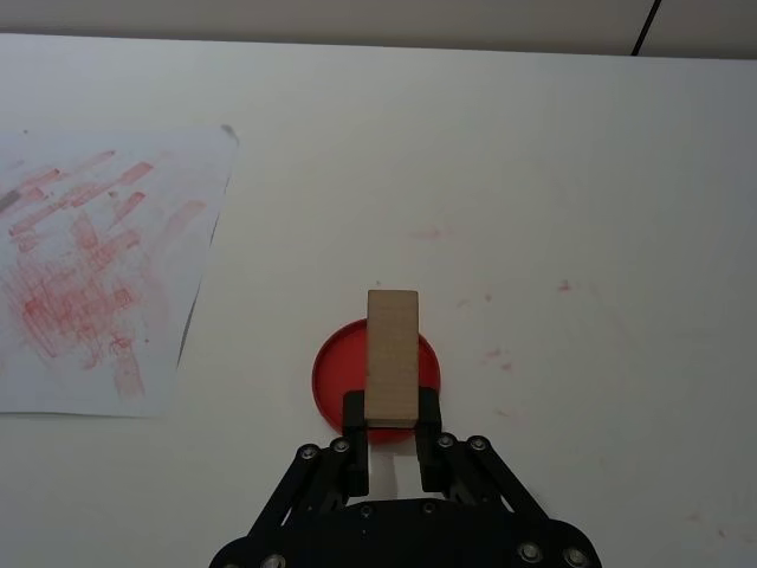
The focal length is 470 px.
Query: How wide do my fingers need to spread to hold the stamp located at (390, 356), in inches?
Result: 0.7 inches.
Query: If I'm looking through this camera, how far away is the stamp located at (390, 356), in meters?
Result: 0.163 meters.
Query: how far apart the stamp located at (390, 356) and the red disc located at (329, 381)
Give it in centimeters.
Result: 7.8 centimeters.
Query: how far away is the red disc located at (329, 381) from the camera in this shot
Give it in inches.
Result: 9.1 inches.
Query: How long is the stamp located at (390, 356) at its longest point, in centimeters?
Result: 4.8 centimeters.
